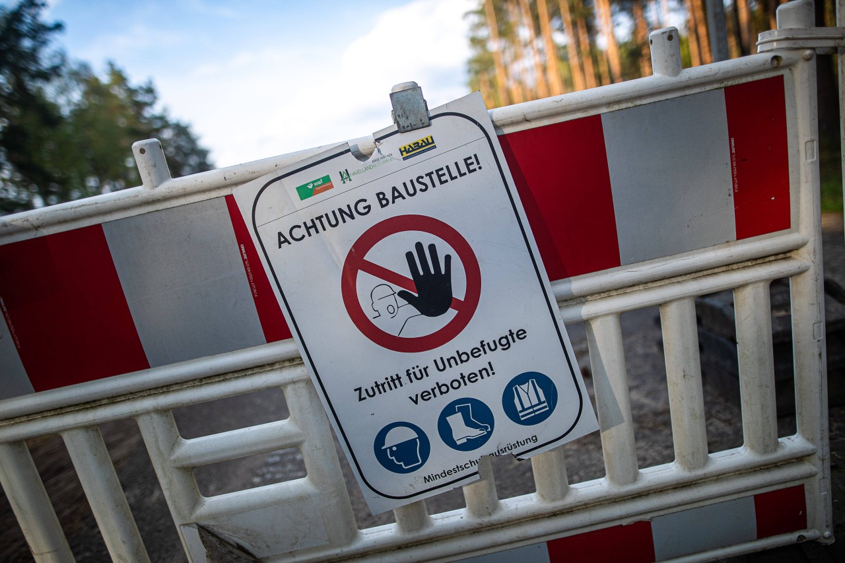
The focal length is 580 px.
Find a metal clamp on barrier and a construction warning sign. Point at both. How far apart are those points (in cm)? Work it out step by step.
Metal clamp on barrier: at (409, 107), depth ~ 88.7 cm
Construction warning sign: at (420, 303), depth ~ 92.6 cm
Offset in the image plane ~ 30.1 cm
Depth offset = 92.6 - 88.7 = 3.9 cm
Total distance = sqrt(offset in the image plane**2 + depth offset**2) = sqrt(30.1**2 + 3.9**2) = 30.4 cm
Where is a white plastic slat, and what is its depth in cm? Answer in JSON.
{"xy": [755, 366], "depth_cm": 99.6}
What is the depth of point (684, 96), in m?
0.912
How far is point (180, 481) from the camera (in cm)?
97.4
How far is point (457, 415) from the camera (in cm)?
95.2
